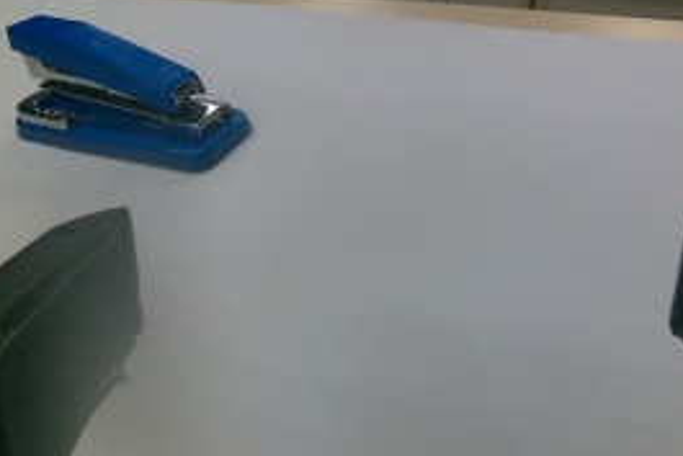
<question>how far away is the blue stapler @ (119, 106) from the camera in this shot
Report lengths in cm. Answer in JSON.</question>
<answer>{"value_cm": 28.6}</answer>
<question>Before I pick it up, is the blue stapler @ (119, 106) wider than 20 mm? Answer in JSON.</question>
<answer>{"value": true}</answer>
